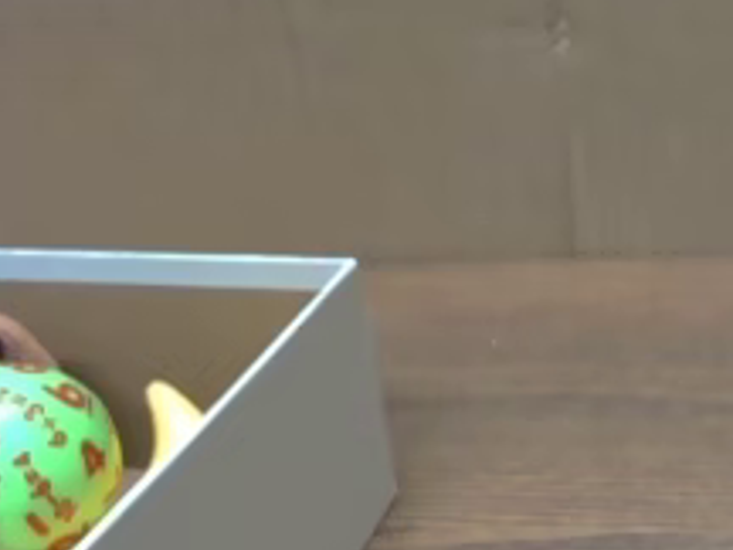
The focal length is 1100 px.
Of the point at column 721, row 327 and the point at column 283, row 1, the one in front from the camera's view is the point at column 721, row 327.
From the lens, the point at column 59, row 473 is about 13.3 in away.
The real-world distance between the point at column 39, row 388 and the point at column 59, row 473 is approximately 1.1 in.
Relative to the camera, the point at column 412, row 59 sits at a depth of 24.2 in.
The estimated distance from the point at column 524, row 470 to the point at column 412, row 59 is 10.4 in.
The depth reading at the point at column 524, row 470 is 17.6 in.
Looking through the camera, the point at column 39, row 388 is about 13.7 in away.
